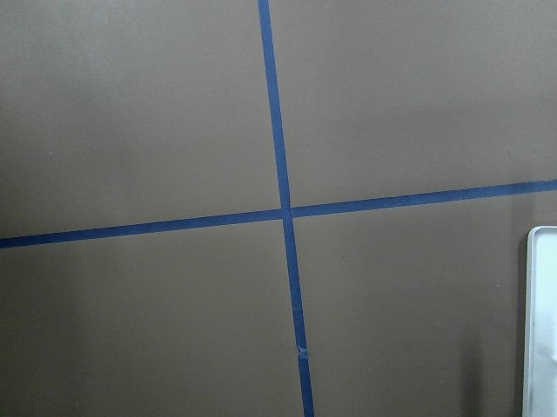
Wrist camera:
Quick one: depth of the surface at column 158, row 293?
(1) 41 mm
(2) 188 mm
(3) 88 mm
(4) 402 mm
(4) 402 mm
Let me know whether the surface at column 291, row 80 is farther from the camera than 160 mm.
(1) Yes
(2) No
(1) Yes
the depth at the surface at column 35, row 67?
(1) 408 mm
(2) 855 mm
(1) 408 mm
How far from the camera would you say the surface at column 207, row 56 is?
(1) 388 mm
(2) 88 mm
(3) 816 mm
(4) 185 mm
(1) 388 mm
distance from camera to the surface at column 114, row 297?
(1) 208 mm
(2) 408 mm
(2) 408 mm
